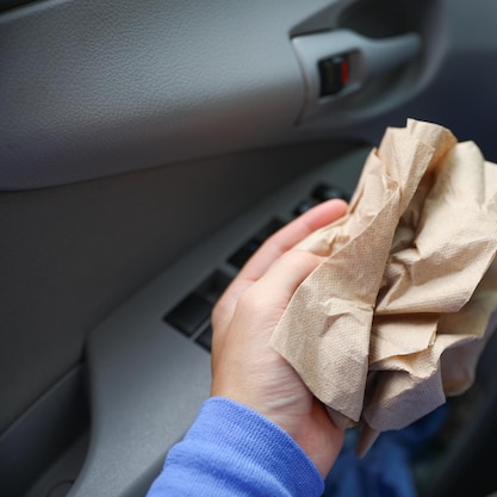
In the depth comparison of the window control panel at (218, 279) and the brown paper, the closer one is the brown paper.
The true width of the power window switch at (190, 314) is 2cm.
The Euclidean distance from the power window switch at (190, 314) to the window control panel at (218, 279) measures 4cm.
